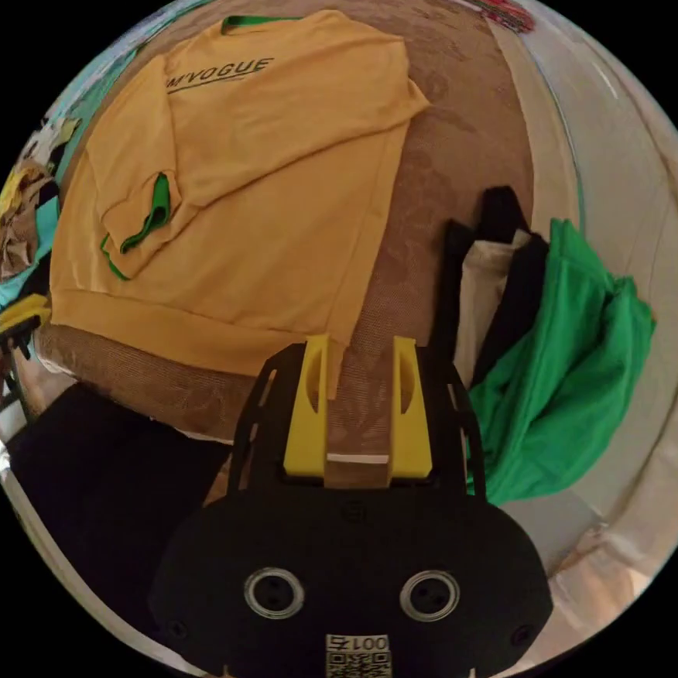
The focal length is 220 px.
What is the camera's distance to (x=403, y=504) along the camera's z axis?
44 millimetres

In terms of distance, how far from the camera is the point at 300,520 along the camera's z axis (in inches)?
1.65

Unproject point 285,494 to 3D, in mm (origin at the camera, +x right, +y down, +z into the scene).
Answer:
(-15, 41, 48)

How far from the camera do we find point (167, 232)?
0.149 m

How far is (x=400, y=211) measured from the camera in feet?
0.562

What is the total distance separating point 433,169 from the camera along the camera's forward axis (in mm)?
160

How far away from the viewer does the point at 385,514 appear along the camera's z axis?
0.043 meters

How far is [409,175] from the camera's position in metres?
0.159

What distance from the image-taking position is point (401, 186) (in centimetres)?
16.3

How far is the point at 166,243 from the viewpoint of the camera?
0.501ft
